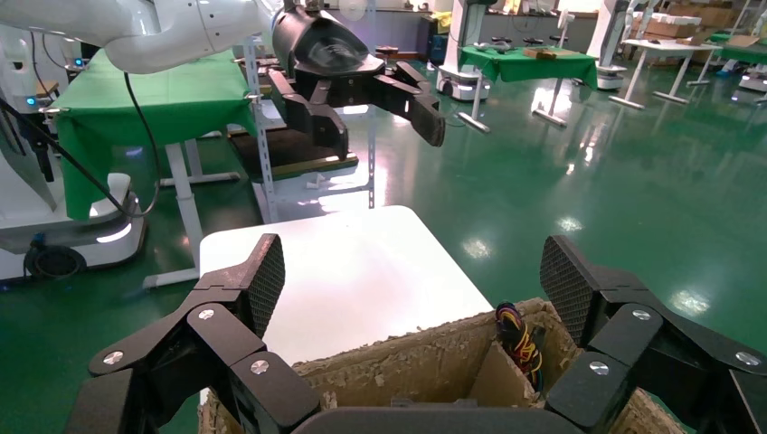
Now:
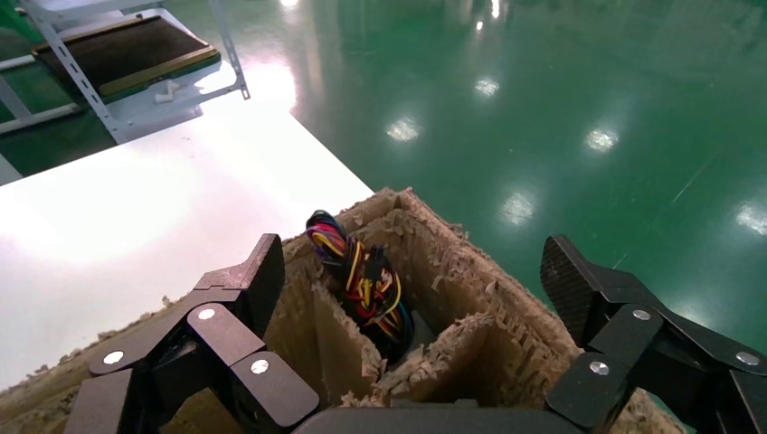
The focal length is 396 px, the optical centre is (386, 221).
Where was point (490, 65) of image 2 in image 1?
[576, 206]
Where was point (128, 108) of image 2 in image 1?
[284, 188]
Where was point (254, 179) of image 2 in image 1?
[396, 267]
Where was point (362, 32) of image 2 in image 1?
[466, 158]
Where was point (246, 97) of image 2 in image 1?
[371, 197]
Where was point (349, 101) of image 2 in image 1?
[447, 214]
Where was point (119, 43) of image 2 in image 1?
[286, 139]
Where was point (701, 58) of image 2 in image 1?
out of view
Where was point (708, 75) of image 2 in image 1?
out of view
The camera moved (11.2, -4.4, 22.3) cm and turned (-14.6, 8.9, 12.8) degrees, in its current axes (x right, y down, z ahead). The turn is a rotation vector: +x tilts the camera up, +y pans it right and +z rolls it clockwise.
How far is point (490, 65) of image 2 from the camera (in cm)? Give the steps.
Same point in image 1: (576, 206)
Lens distortion: small
Without the rotation = (576, 206) rotated by (14.6, -8.9, -12.8) degrees = (494, 71)
Parallax in y = 71 - 65 = 6 px, too small to triangulate
Depth by eye ≈ 220.8 cm
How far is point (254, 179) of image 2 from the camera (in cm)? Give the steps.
Same point in image 1: (396, 267)
Lens distortion: small
Without the rotation = (396, 267) rotated by (14.6, -8.9, -12.8) degrees = (333, 170)
Parallax in x = 333 - 254 = 79 px
Pixels from centre = 333 - 386 = -53 px
Depth = (focal length · move right - pixels from centre · move ahead) / parallax = (396 · 11.2 - (-53) · 22.3) / 79 = (4435.2 - (-1181.9)) / 79 = 5617.1 / 79 = 71.1 cm
